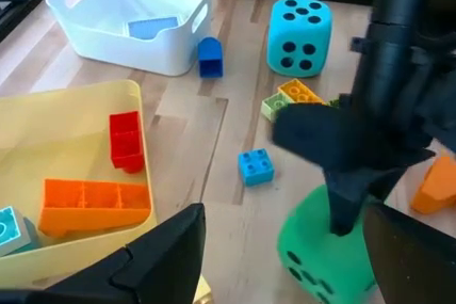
Is the blue block at [257, 169] less broad than 5 centimeters? Answer yes or no.
Answer: Yes.
What should the robot do to move the teal die at [299, 34] to where the blue block at [257, 169] is? Give the distances along the camera's left/right, up/down and forward/back. Report lengths in cm.
Answer: Left by 5.5 centimeters; down by 16.9 centimeters; back by 6.6 centimeters.
